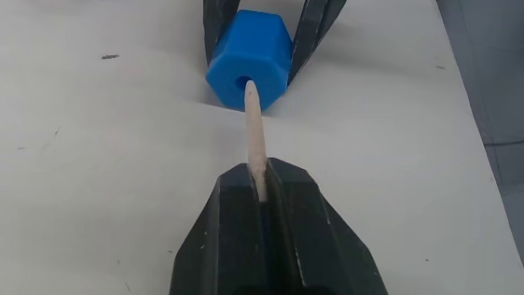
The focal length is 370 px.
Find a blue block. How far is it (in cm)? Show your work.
Pixel: (254, 50)
Edge pixels: (214, 53), (289, 68)
Size in the image = √((289 − 214)² + (68 − 53)²) = 76 px
True size ≈ 2.9 cm
Distance from the camera = focal length × true size ÷ size in the image = 370 × 2.9 ÷ 76 = 14.1 cm
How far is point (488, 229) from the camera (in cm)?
12.6
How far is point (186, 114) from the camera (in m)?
0.148
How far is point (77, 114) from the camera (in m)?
0.147
